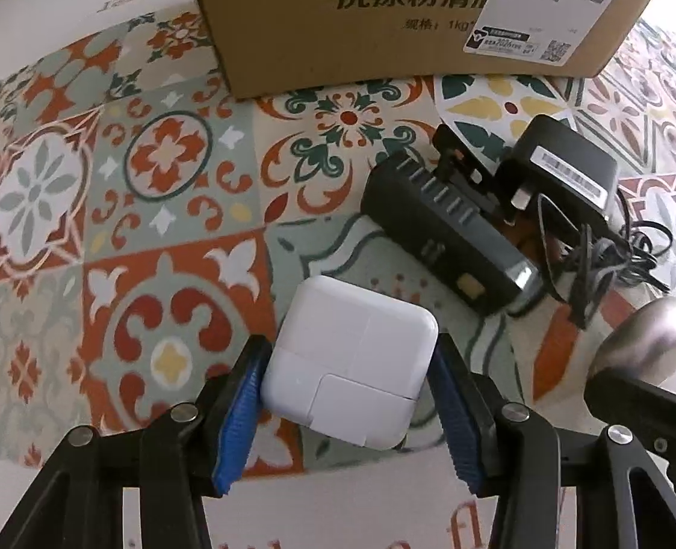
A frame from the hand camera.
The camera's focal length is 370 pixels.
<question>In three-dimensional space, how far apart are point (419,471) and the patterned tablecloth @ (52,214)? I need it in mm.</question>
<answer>215 millimeters</answer>
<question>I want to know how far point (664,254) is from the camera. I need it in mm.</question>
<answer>152 millimeters</answer>
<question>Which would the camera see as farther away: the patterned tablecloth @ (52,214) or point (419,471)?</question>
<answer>The patterned tablecloth @ (52,214)</answer>
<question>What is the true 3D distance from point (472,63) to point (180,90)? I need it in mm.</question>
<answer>160 millimeters</answer>
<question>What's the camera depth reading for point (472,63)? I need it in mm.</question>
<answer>162 millimeters</answer>
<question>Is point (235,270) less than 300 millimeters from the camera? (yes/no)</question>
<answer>Yes</answer>
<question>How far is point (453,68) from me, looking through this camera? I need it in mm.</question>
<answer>165 millimeters</answer>
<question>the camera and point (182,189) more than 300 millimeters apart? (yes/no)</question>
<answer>No</answer>
